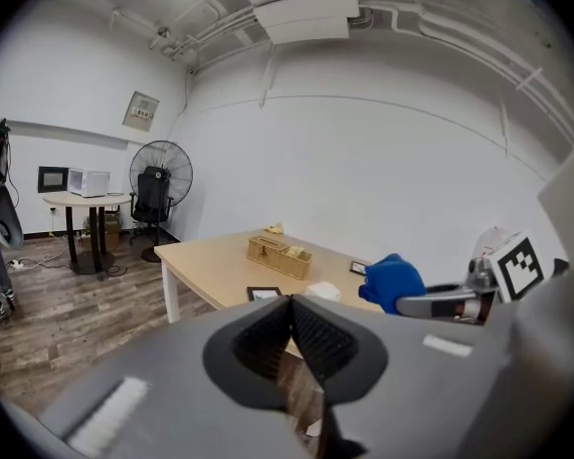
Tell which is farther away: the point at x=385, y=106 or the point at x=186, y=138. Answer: The point at x=186, y=138
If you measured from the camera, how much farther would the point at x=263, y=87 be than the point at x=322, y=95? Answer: 22.0 cm
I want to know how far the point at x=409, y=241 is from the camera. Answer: 98.6 cm
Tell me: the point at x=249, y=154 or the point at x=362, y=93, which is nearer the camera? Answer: The point at x=362, y=93
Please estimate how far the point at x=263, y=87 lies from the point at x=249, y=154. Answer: 86.5 cm
